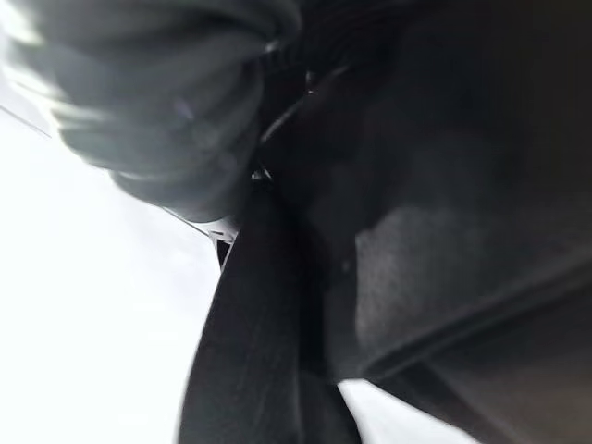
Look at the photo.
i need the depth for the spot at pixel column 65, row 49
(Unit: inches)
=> About 1.5 inches.
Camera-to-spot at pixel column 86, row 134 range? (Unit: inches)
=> About 1.9 inches.
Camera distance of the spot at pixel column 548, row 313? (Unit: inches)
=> About 2.1 inches.
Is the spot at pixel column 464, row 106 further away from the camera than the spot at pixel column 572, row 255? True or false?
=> True.
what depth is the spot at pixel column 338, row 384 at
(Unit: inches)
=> About 2.8 inches.
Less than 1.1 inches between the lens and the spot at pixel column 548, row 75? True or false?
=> False.
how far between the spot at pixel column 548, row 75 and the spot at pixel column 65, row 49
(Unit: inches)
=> About 3.3 inches.
